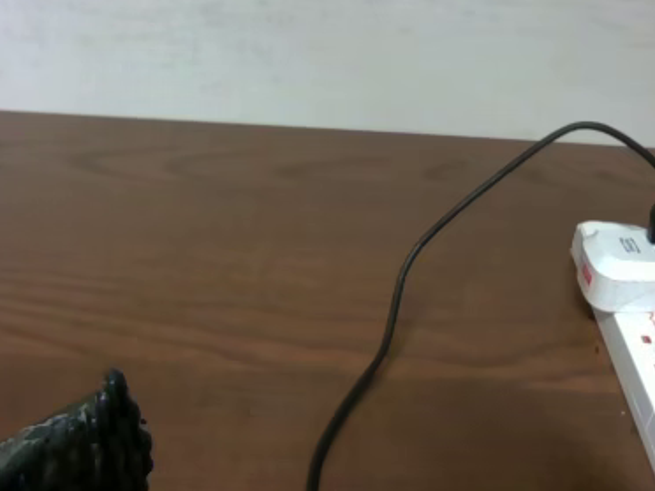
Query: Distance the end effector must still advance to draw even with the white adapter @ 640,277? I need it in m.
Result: 0.218 m
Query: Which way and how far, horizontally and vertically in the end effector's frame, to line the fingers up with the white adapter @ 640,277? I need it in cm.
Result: 13.0 cm right, 9.4 cm down
